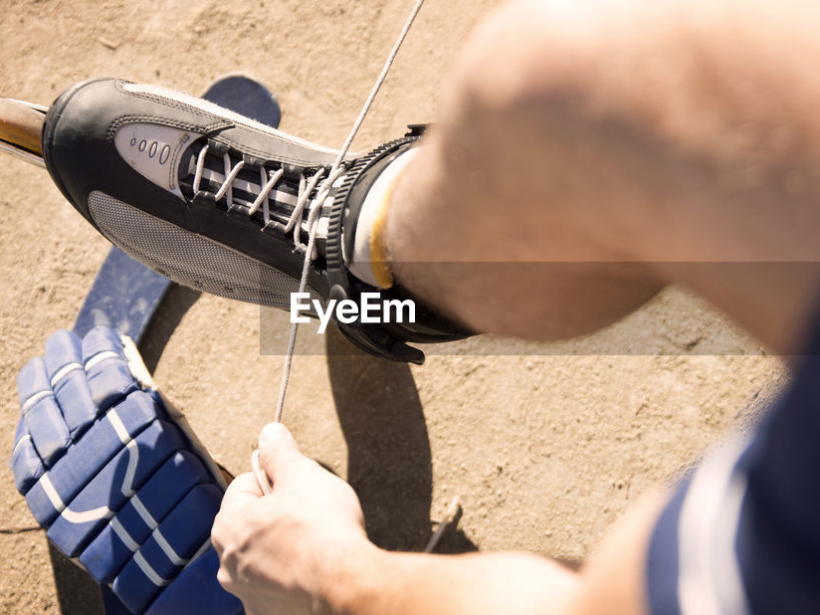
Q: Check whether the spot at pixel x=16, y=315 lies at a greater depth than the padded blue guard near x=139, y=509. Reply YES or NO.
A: YES
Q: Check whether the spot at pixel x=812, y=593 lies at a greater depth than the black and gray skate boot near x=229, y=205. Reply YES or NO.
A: NO
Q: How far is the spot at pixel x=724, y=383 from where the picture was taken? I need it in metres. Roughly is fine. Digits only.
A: 0.62
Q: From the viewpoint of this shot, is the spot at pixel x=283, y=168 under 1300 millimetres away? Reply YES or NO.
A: YES
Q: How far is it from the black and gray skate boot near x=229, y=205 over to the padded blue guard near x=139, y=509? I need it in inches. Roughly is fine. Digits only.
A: 8
